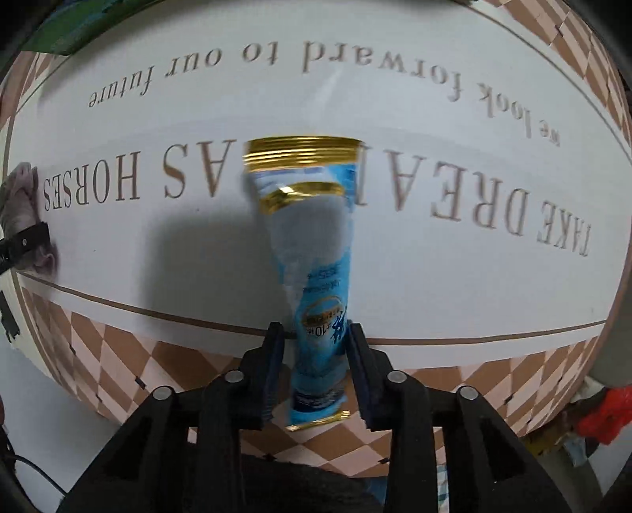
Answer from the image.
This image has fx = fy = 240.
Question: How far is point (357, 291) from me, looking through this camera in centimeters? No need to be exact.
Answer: 11 centimetres.

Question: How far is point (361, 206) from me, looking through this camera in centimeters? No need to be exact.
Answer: 10 centimetres.

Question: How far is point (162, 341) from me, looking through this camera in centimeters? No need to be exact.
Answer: 12 centimetres.

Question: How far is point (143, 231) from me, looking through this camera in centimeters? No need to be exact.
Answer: 10 centimetres.

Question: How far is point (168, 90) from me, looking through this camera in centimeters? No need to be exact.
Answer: 7 centimetres.

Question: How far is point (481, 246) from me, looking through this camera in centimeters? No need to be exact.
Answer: 10 centimetres.

